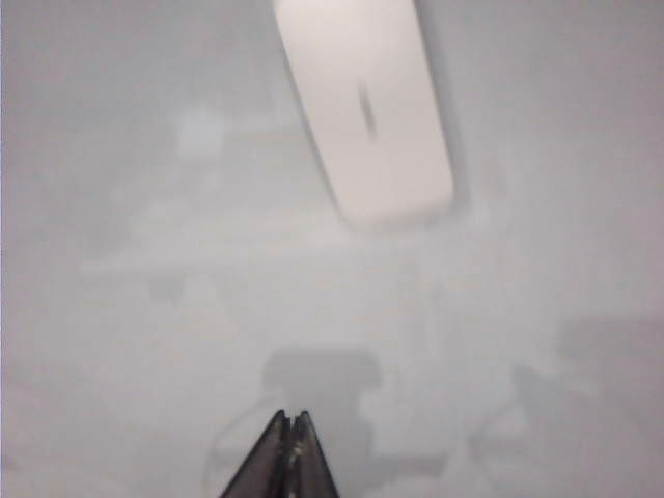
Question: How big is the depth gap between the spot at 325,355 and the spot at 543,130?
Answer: 4.9cm.

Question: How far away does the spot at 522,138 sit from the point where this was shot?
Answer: Its depth is about 24.2cm.

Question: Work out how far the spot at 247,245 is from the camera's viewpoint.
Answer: 27.4cm or so.

